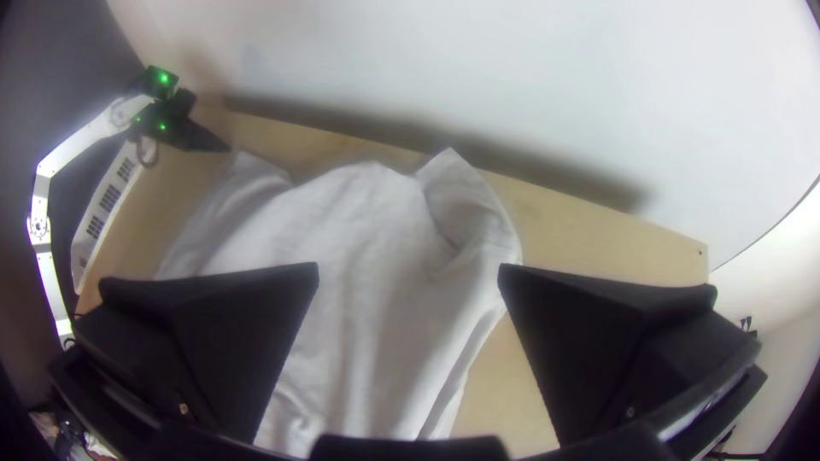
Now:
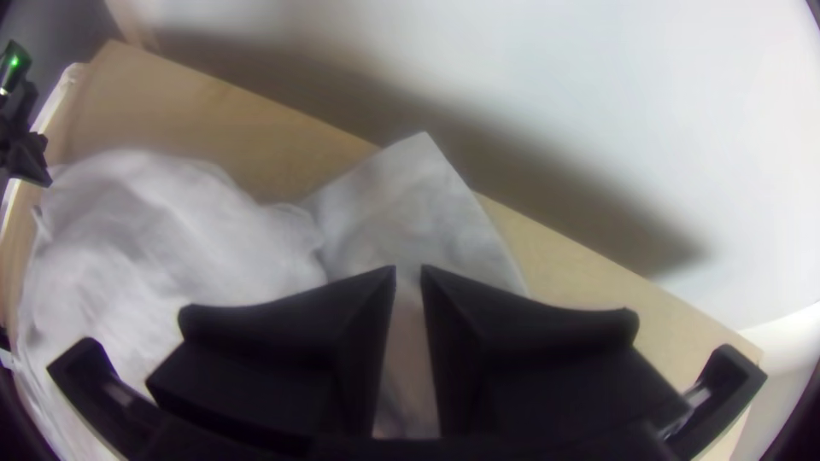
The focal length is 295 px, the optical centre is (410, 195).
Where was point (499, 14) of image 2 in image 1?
[475, 89]
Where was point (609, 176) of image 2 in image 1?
[555, 156]
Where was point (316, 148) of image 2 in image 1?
[407, 160]
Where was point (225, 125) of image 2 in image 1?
[357, 156]
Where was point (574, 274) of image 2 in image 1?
[520, 191]
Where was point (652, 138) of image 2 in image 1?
[566, 129]
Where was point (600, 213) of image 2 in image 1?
[562, 181]
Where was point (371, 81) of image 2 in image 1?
[417, 128]
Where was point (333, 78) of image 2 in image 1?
[393, 129]
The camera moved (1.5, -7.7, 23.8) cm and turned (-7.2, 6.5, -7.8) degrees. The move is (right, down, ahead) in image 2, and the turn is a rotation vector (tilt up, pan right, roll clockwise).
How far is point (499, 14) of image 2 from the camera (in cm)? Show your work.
Same point in image 1: (475, 89)
Lens distortion: too large to triangulate
Depth ≈ 16.8 cm
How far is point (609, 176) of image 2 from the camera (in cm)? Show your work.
Same point in image 1: (555, 156)
Lens distortion: too large to triangulate
Depth ≈ 23.4 cm
